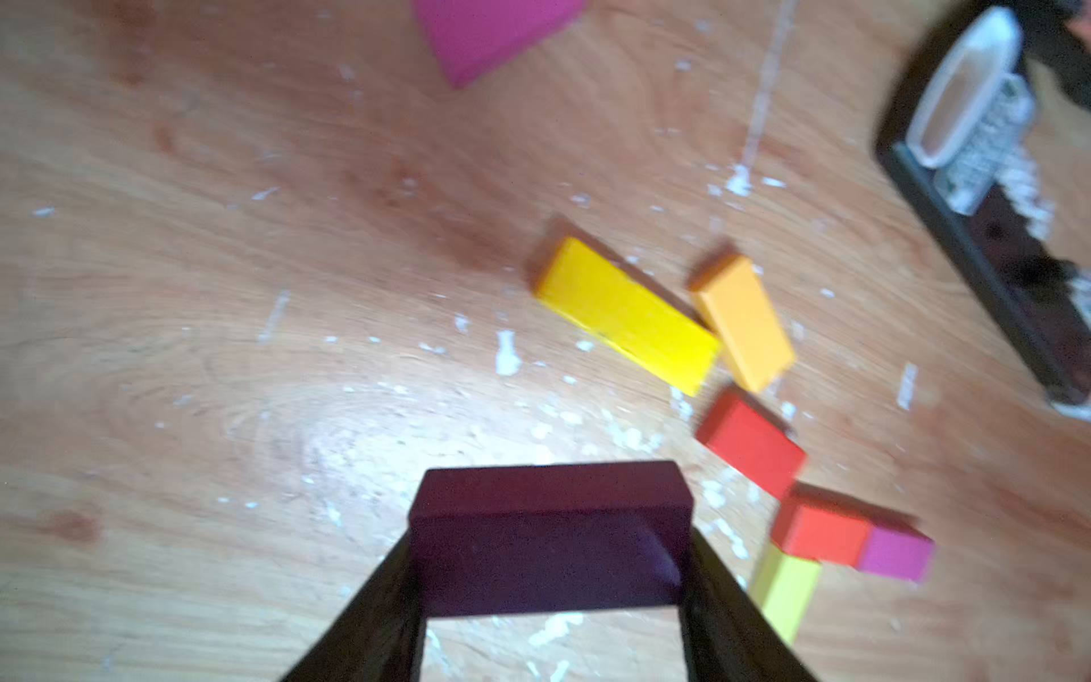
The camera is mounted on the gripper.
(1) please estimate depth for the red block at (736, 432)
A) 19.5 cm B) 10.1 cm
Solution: A)
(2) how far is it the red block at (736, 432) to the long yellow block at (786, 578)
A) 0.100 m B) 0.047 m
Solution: A)
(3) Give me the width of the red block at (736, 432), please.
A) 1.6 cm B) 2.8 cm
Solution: B)
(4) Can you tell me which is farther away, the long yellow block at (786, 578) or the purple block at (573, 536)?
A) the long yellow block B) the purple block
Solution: A)
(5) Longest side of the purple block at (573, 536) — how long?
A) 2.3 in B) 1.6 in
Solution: A)
